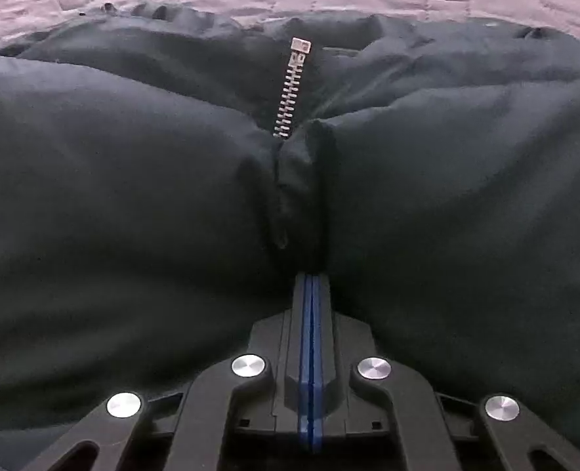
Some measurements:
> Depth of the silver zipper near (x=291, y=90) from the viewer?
13.3 centimetres
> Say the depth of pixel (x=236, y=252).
11.6 centimetres
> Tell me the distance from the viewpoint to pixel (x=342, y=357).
8.8 centimetres
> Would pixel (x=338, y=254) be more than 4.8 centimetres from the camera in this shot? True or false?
True
